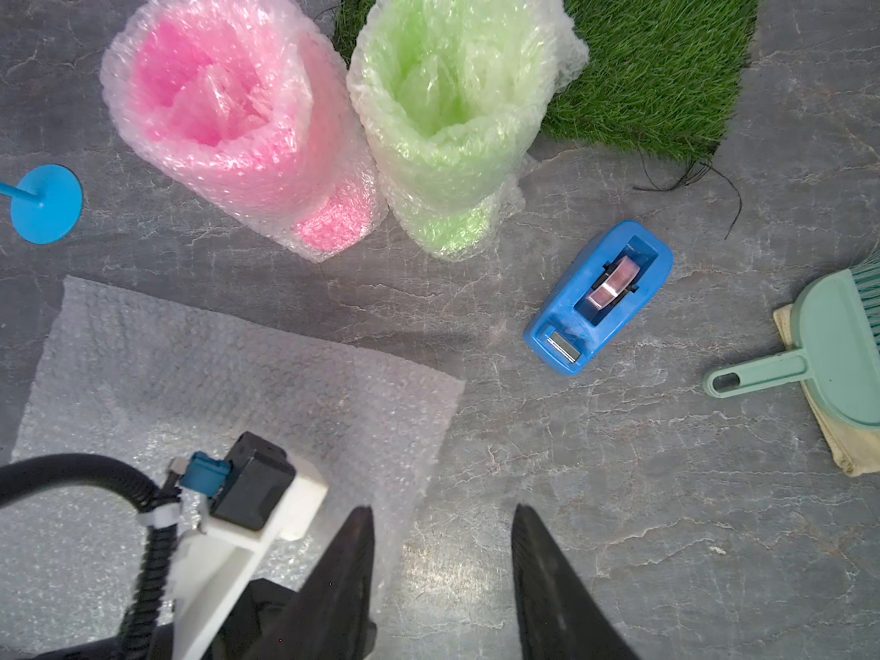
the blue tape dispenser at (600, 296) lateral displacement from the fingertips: right: 11.8 centimeters
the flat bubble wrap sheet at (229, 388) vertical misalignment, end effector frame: down: 11.3 centimeters
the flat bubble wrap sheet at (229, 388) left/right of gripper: left
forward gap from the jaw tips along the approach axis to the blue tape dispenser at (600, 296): 19.2 centimeters
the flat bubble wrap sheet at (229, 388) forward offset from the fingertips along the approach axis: 21.0 centimeters
